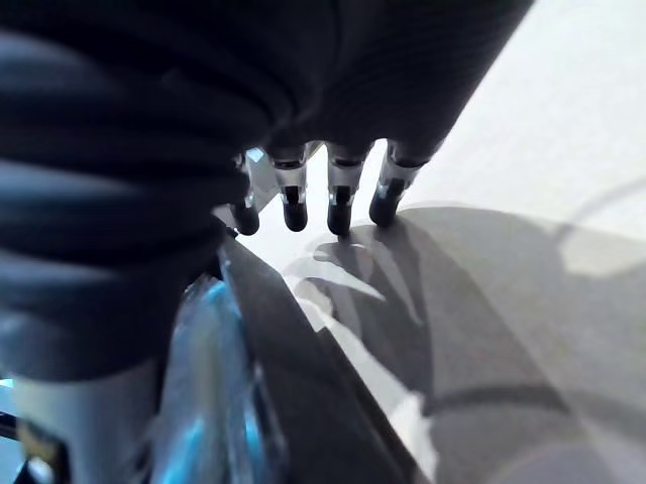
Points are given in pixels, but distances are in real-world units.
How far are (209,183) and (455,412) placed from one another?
9.6 cm

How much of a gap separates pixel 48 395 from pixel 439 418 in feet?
0.337

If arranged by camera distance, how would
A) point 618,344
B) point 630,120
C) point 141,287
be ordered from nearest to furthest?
point 141,287
point 618,344
point 630,120

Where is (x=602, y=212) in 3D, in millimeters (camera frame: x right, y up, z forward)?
(89, 14, 97)

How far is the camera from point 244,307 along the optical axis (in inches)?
4.35

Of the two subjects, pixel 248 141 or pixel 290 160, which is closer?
pixel 248 141

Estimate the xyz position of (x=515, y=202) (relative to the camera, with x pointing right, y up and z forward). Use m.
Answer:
(0.075, 0.020, 0.115)

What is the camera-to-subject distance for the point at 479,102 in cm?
14.7

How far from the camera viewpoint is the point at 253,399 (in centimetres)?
8.5

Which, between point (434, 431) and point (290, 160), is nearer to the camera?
point (434, 431)

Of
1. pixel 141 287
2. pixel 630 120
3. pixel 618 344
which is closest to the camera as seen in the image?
pixel 141 287

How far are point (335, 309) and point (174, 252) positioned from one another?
0.099m

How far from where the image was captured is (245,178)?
72 mm

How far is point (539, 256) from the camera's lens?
0.102 metres

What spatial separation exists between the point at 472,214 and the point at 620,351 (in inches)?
2.41

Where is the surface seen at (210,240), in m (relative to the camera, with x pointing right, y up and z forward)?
(-0.020, 0.004, 0.068)

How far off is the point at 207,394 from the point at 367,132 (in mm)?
95

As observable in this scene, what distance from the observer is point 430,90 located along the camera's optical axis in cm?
7.5

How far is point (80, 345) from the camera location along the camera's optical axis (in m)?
0.063

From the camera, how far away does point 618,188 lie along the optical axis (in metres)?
0.096

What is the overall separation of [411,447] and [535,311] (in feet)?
0.185

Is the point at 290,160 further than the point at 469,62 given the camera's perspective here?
Yes

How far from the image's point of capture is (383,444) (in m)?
0.103
